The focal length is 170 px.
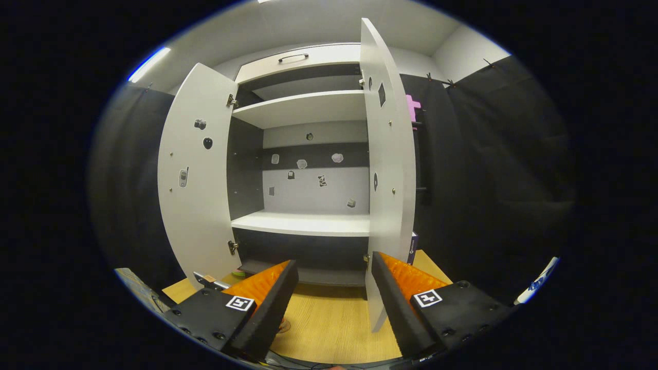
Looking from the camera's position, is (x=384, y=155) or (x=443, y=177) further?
(x=443, y=177)

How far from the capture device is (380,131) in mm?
278

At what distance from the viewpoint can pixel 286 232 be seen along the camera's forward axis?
48.0 centimetres

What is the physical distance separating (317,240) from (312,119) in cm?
67.5

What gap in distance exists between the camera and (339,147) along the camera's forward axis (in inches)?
26.60

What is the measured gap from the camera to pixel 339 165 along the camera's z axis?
68.3cm

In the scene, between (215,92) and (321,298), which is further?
(321,298)

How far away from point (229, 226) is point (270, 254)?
0.284 metres

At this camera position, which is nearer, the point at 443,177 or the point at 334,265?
the point at 334,265

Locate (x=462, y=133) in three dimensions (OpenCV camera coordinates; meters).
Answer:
(0.828, -0.387, 0.710)

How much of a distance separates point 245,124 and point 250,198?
36.0 centimetres

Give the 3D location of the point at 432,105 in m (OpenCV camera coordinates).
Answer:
(0.658, -0.601, 0.763)

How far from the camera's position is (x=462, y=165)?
2.402 feet

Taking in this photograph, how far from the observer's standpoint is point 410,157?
0.170 metres

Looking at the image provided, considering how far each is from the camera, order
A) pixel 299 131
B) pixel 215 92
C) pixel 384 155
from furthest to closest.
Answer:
pixel 299 131 → pixel 215 92 → pixel 384 155

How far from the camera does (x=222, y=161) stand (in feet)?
1.514

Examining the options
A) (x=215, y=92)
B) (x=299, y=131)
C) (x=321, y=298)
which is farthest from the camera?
(x=299, y=131)

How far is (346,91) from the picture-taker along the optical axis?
0.426 metres

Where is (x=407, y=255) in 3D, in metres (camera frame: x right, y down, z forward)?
(0.102, 0.097, 0.179)

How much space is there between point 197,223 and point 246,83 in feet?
1.960

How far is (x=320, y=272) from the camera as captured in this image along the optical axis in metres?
0.569

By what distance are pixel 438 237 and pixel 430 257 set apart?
0.571 ft

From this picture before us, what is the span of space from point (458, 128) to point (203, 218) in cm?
133.1
